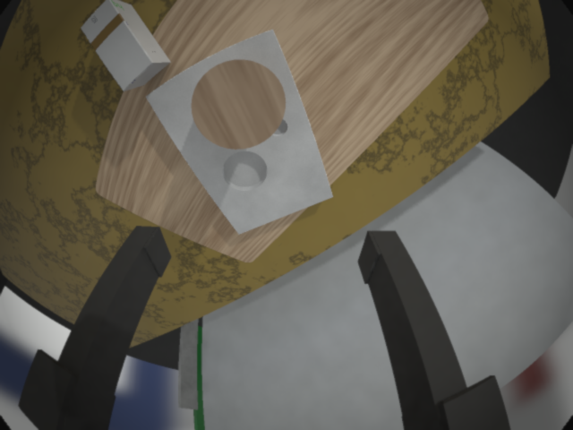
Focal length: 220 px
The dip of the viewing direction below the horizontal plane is 49°.
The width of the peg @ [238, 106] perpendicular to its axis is 5cm.
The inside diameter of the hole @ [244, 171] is 4cm.
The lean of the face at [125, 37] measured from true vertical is 90°.
